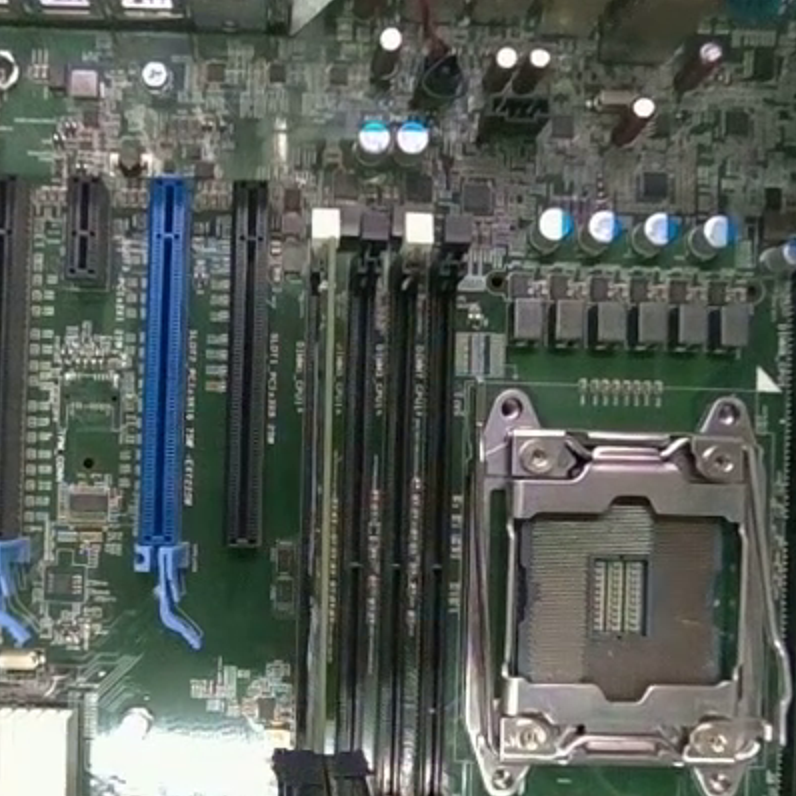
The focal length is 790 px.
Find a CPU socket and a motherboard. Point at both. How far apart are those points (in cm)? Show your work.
CPU socket: pixel (627, 647), depth ≈ 19.7 cm
Motherboard: pixel (319, 447), depth ≈ 19.8 cm
Difference across the image ≈ 9.3 cm
Depth difference = 19.8 − 19.7 = 0.1 cm
Distance = √(difference across the image² + depth difference²) = √(9.3² + 0.1²) = 9.3 cm
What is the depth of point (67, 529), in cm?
20.0
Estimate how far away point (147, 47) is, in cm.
20.2
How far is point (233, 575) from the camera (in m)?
0.20
